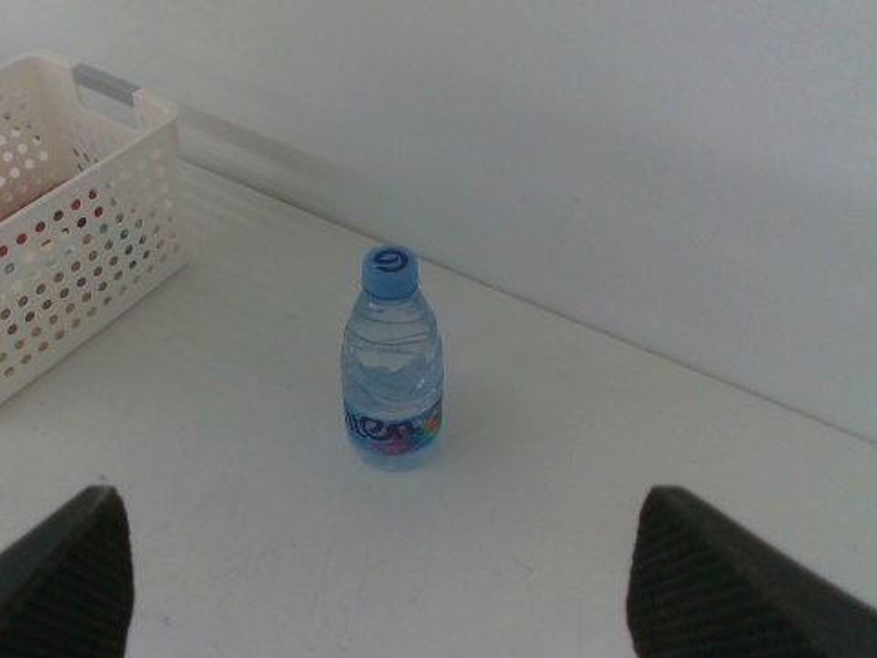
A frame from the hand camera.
need width of the bottle at x=391, y=355
Report lengths in inches.

2.3

